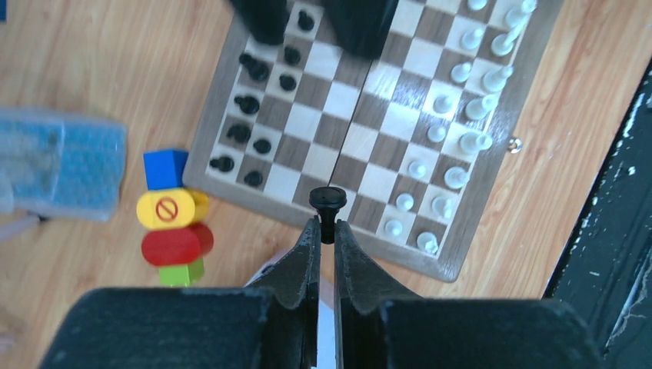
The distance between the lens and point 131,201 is 36.7 centimetres.
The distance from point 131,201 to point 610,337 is 51.2 centimetres.
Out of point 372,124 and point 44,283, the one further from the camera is point 44,283.
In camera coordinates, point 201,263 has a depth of 35.8 centimetres.
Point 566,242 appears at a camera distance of 32.4 centimetres.
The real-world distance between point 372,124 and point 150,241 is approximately 25.0 centimetres.
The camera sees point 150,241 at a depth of 33.3 centimetres.
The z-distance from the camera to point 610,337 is 31.9 centimetres.
